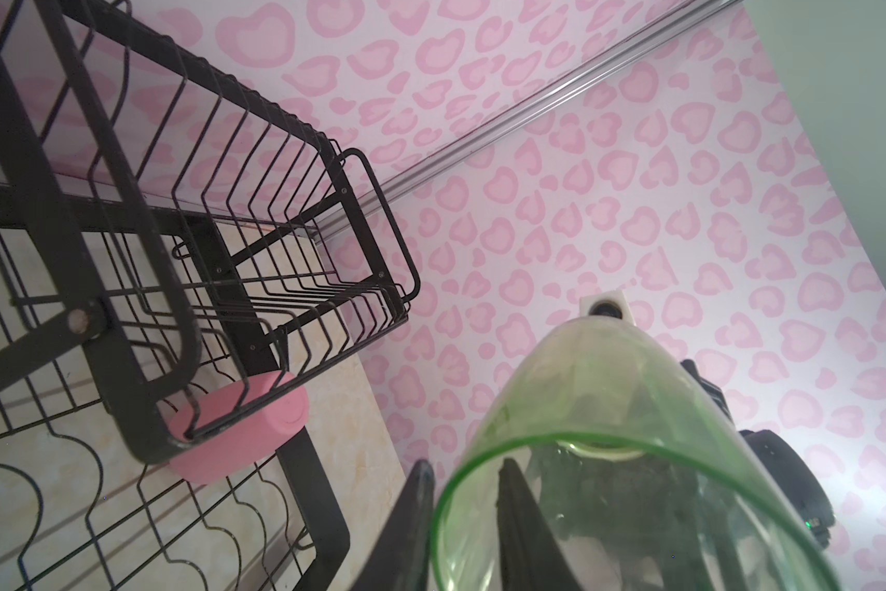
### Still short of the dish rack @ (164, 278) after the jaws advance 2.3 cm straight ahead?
Yes.

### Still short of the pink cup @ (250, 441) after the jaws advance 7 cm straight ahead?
Yes.

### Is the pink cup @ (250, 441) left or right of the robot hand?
Left.

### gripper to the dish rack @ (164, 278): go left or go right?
Left.

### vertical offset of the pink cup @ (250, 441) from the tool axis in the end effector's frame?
Down 17.3 cm.

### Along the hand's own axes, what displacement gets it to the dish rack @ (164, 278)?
Left 9.9 cm, up 3.6 cm, forward 4.4 cm.

